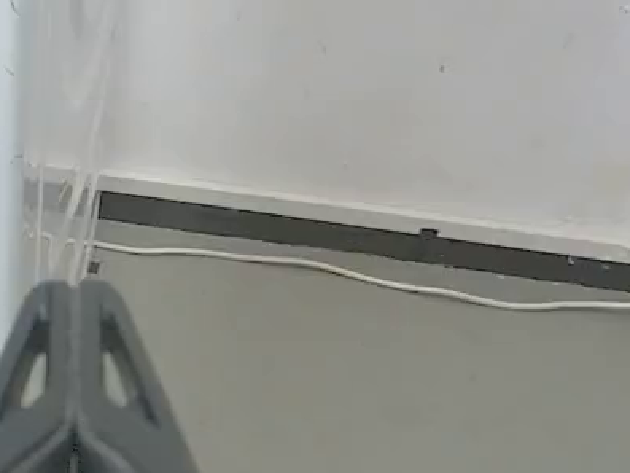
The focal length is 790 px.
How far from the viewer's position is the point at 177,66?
0.862 metres

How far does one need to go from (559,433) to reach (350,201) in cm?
32.7

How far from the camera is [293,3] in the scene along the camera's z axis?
0.842m

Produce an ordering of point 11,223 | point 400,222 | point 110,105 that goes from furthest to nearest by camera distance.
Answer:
point 400,222 → point 110,105 → point 11,223

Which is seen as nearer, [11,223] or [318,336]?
[11,223]

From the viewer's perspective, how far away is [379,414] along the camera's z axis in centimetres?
83.7

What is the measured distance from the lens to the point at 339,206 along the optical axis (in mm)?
979

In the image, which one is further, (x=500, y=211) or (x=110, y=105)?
(x=500, y=211)

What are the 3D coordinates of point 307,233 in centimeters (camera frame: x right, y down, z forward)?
(-1.2, -0.6, 99.5)

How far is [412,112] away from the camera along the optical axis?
3.047 feet

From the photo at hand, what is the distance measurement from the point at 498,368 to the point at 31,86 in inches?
28.78

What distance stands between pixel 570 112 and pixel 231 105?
35.5cm

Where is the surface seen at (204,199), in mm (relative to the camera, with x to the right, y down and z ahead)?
(-132, -47, 959)

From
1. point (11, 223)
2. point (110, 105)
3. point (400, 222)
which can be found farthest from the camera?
point (400, 222)

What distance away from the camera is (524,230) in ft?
3.375

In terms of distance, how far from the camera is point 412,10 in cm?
86.1

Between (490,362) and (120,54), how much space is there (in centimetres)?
52.7

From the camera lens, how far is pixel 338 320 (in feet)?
3.075

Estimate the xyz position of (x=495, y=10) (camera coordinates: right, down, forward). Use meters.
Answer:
(0.170, -0.226, 0.874)

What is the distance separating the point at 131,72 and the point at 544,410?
0.562 meters

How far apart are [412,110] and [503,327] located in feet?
0.896

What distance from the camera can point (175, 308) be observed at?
0.888 m

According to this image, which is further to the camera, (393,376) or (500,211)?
(500,211)
